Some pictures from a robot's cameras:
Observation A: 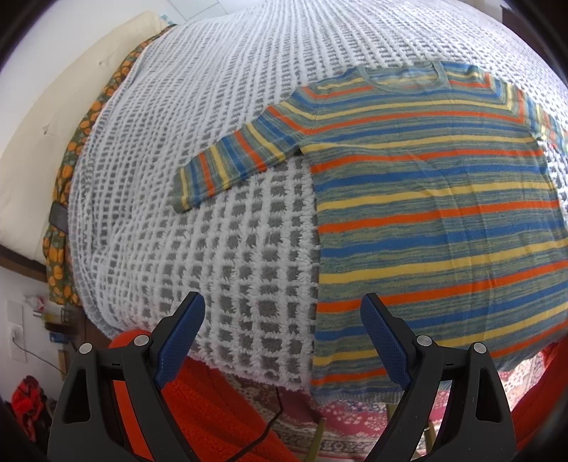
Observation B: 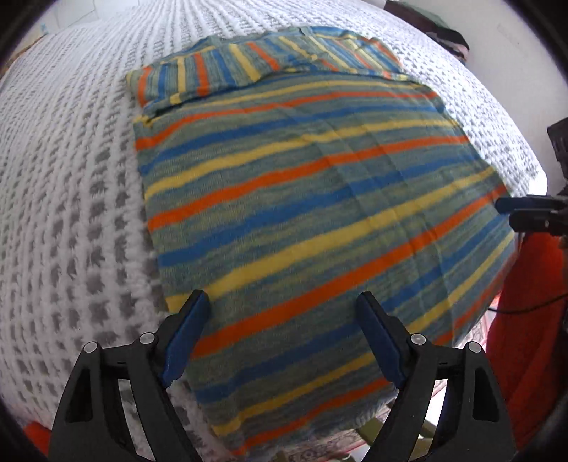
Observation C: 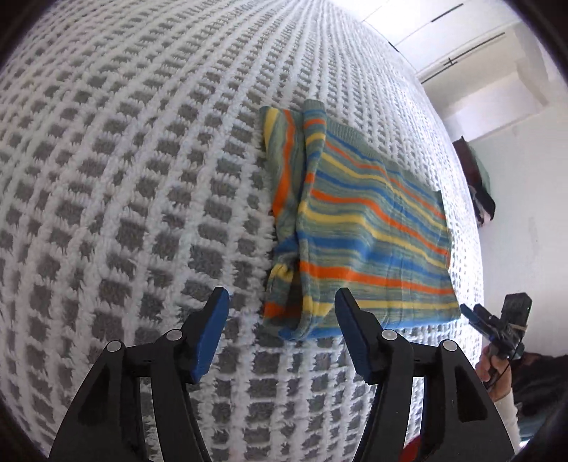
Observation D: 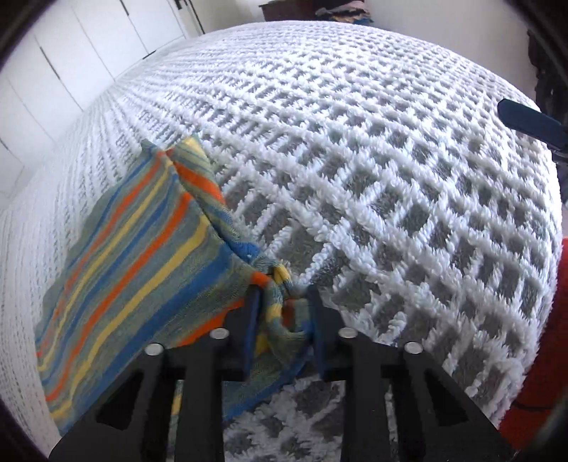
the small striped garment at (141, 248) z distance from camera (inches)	6.1
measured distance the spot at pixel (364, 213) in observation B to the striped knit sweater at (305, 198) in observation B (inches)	2.0
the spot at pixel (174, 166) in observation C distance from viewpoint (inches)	7.1
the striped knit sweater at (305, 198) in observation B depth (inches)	6.7
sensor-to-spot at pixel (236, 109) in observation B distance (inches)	7.9
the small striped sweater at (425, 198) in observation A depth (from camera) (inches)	7.7
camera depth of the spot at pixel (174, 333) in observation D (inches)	4.7
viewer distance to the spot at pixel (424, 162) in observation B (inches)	7.8
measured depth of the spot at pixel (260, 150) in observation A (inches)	12.3
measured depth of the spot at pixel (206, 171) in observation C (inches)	7.8
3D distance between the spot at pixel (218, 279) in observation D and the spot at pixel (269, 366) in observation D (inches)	2.3
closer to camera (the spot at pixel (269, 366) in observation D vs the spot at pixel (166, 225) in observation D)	spot at pixel (269, 366) in observation D
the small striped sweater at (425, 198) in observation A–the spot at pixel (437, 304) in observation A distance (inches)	4.3
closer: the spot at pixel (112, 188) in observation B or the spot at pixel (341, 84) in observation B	spot at pixel (112, 188) in observation B
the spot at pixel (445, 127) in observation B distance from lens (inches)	9.3
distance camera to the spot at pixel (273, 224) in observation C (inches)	8.8
